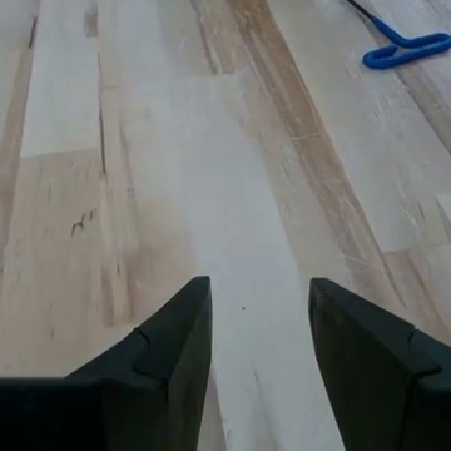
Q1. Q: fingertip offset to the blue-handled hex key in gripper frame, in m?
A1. 0.143 m right; 0.079 m up; 0.237 m forward

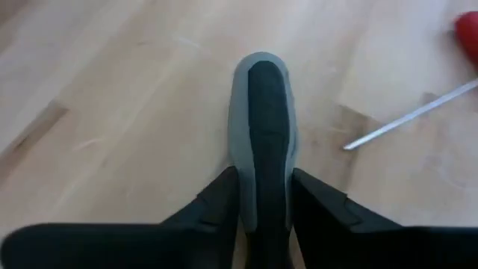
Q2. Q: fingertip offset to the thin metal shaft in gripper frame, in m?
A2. 0.040 m right; 0.013 m up; 0.010 m forward

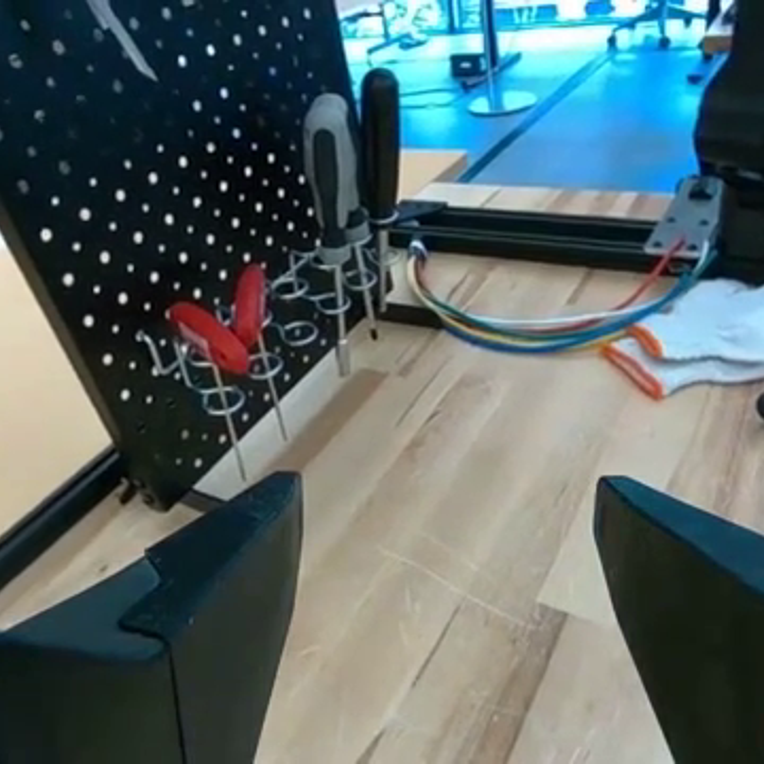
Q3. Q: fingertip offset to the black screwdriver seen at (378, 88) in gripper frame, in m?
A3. 0.019 m left; 0.088 m up; 0.418 m forward

